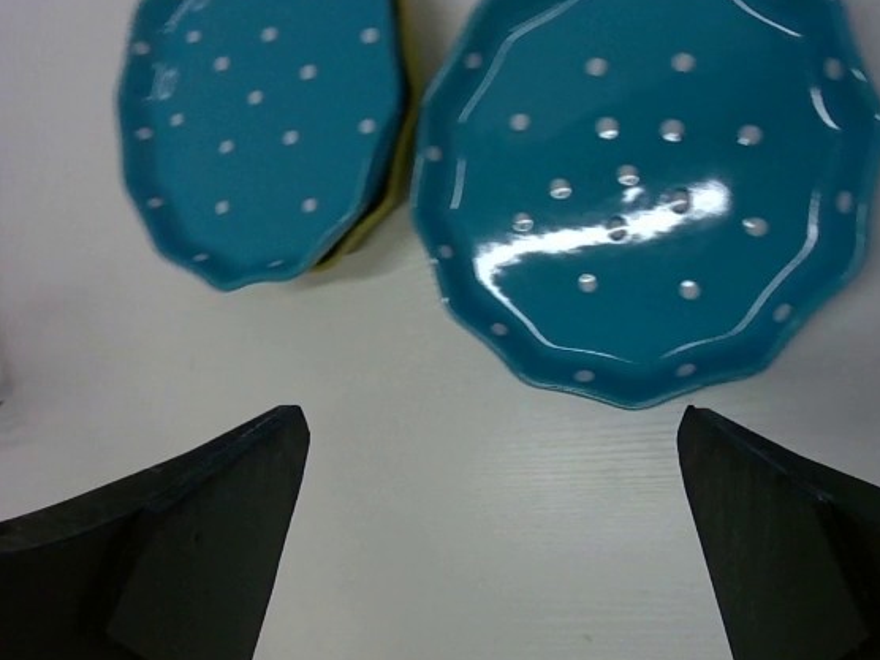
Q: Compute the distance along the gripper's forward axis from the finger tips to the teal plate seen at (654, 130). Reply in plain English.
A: Approx. 15.3 cm.
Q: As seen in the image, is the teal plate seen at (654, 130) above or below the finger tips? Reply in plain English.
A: The teal plate seen at (654, 130) appears above the finger tips in the image.
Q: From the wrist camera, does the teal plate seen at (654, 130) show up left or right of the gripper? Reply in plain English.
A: The teal plate seen at (654, 130)? right.
